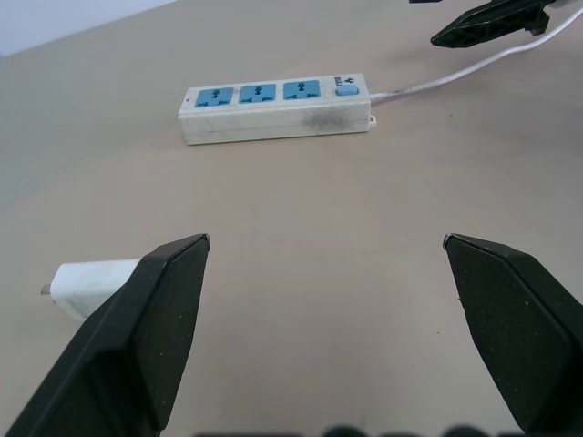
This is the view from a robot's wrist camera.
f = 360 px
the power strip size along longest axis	167 millimetres
